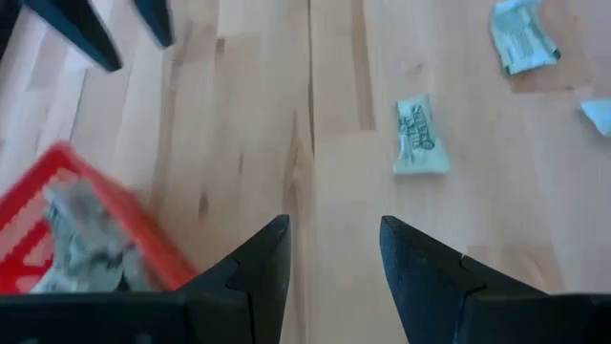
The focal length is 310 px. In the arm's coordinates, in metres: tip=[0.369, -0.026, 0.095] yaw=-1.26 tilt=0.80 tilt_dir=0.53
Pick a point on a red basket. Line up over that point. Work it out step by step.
Red basket: at (26, 239)
Spot straight below the gripper: (356, 264)
Gap right in the picture ~ -0.228 m
Gap up in the picture ~ 0.021 m
Picture right, in the arm's axes = (cos(yaw), sin(yaw)) = (cos(-1.26), sin(-1.26)) = (0.306, -0.952)
Picture up, in the arm's axes = (-sin(yaw), cos(yaw)) = (0.952, 0.306)
Move = gap right * picture right + gap up * picture up = -0.228 * (0.306, -0.952) + 0.021 * (0.952, 0.306) = (-0.050, 0.223) m
Goal = tip + move = (0.369, -0.026) + (-0.050, 0.223) = (0.319, 0.197) m
Length of the move = sqrt((-0.050)**2 + 0.223**2) = 0.229 m
Lined up to begin with (within 0.02 m)? 0.229 >= 0.02, so no
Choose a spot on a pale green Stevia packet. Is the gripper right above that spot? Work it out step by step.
Pale green Stevia packet: at (423, 156)
Spot straight below the gripper: (356, 264)
Gap right in the picture ~ 0.045 m
Gap up in the picture ~ 0.058 m
Picture right, in the arm's axes = (cos(yaw), sin(yaw)) = (cos(-1.26), sin(-1.26)) = (0.306, -0.952)
Picture up, in the arm's axes = (-sin(yaw), cos(yaw)) = (0.952, 0.306)
Move = gap right * picture right + gap up * picture up = 0.045 * (0.306, -0.952) + 0.058 * (0.952, 0.306) = (0.069, -0.025) m
Goal = tip + move = (0.369, -0.026) + (0.069, -0.025) = (0.438, -0.051) m
Length of the move = sqrt(0.069**2 + (-0.025)**2) = 0.073 m
Lined up (within 0.02 m)? 0.073 >= 0.02, so no
